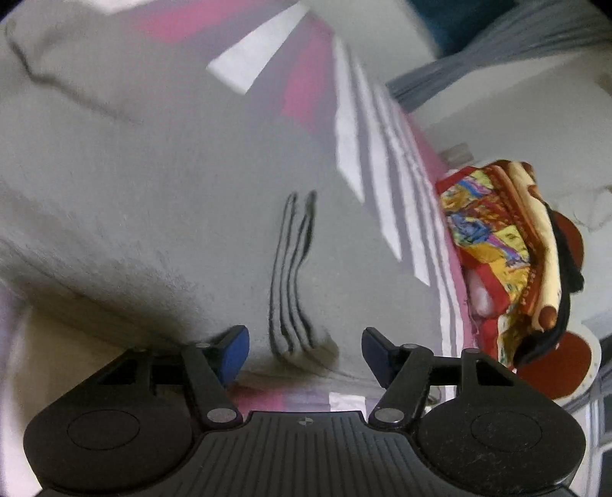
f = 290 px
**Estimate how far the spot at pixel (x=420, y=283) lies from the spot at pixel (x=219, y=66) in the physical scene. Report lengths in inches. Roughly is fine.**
14 in

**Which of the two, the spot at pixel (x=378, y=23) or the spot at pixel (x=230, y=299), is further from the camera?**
The spot at pixel (x=378, y=23)

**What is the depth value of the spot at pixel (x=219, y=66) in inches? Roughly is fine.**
8 in

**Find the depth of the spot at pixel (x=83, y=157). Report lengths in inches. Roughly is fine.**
4 in

